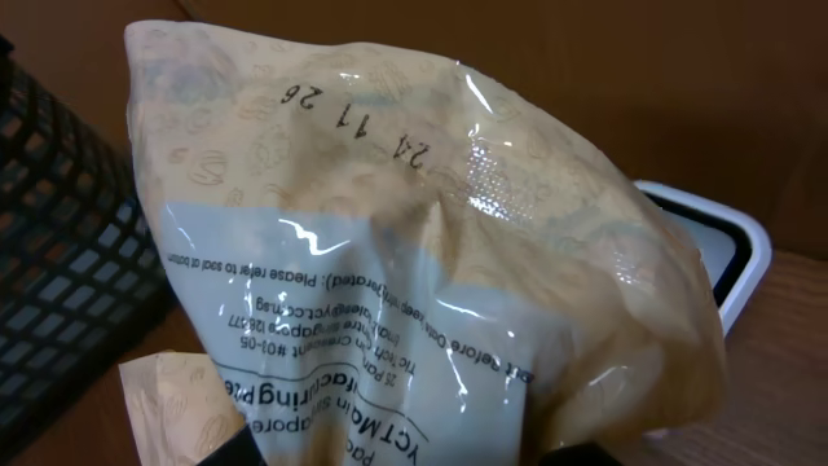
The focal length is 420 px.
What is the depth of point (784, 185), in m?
0.247
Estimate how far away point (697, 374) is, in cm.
8.0
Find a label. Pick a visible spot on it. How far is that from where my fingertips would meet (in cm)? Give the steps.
Where the fingertips would meet: at (409, 385), depth: about 9.5 cm
Label: at (386, 354), depth: about 6.6 cm
Forward = object depth - fingertip depth = 6.6 - 9.5 = -2.9 cm
Right of the fingertips: about -0.4 cm
Down from the fingertips: about -1.5 cm
Total distance = sqrt(forward^2 + right^2 + down^2) = sqrt((-2.9)^2 + (-0.4)^2 + (-1.5)^2) = 3.3 cm
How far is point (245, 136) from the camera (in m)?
0.077
